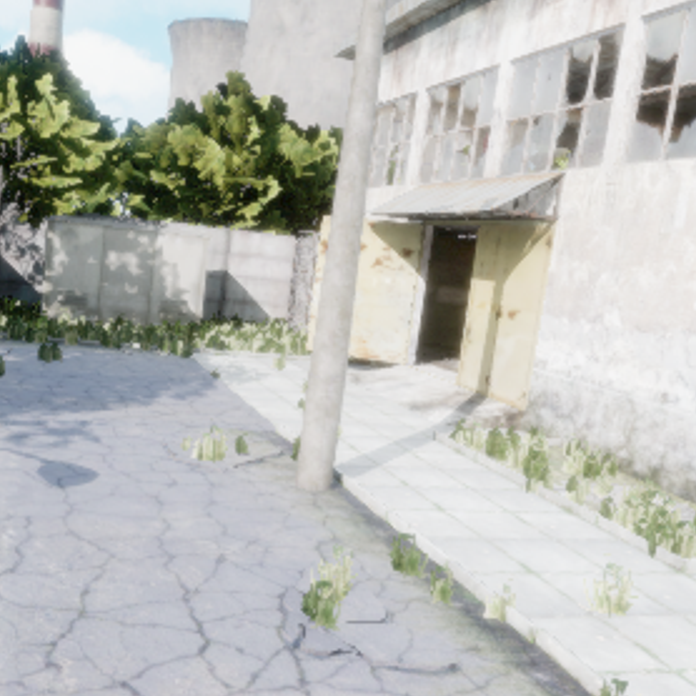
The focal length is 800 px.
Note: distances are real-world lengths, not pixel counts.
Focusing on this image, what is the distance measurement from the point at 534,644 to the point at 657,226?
9306mm

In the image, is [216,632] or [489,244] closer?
[216,632]

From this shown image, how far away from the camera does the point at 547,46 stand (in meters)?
17.9

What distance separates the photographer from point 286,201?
32.0m

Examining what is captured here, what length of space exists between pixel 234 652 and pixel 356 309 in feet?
55.3

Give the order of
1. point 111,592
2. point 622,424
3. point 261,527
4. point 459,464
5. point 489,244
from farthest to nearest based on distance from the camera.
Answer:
point 489,244, point 622,424, point 459,464, point 261,527, point 111,592

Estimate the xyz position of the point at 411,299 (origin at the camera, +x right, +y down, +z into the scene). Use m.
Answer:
(1.59, -1.33, 22.42)

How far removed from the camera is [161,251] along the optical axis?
87.4 feet

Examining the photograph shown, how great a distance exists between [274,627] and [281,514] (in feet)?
9.78

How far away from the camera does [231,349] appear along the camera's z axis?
23328mm

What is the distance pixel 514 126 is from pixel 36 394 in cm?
1813

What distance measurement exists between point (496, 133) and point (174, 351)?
9.90 m

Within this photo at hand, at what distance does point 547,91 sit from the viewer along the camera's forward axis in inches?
1189

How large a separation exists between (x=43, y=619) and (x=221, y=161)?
25781mm

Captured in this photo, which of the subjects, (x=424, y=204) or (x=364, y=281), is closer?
(x=424, y=204)

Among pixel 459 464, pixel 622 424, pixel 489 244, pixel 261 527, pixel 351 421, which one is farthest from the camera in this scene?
pixel 489 244

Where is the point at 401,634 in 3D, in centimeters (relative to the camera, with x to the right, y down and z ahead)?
(42, 248, 704)

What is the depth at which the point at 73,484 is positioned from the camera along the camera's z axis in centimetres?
968

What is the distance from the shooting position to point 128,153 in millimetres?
37682

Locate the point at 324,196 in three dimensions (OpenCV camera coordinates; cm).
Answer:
(-125, -663, 3538)

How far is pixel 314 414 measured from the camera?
35.8ft

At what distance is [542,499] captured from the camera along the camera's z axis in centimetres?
1234

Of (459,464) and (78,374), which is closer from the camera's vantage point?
(459,464)
